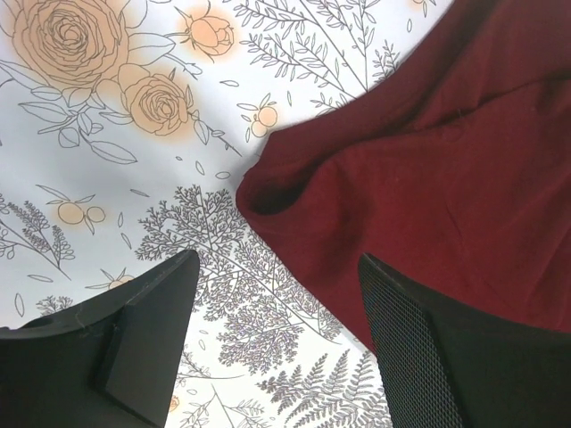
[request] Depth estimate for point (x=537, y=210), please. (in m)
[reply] About 0.238 m
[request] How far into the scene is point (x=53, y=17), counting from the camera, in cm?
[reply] About 13.7 cm
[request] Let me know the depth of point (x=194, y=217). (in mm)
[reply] About 185 mm
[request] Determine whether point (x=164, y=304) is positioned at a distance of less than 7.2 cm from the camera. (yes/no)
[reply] No
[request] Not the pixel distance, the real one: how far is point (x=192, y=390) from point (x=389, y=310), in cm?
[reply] About 17.4 cm
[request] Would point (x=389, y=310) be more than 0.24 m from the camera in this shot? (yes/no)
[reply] No
